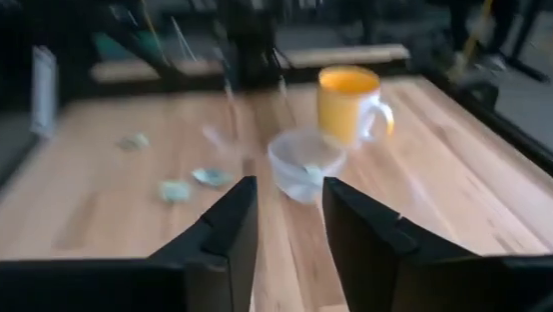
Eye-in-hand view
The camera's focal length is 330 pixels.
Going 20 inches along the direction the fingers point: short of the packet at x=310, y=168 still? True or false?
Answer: false
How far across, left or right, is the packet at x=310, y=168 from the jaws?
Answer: right by 1.8 inches
